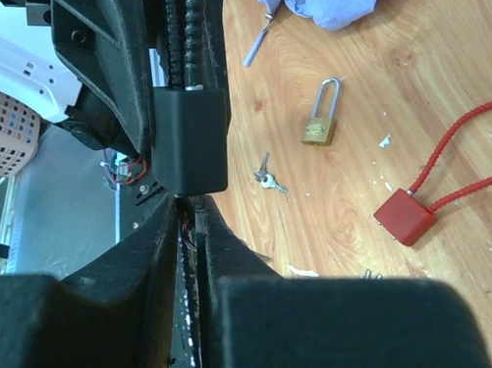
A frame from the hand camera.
Is the gripper currently to the right of the brass padlock at x=320, y=126, so that it must move left? True or false?
false

Quick one: depth of the brass padlock at x=320, y=126? I need it in cm. Digits only.
42

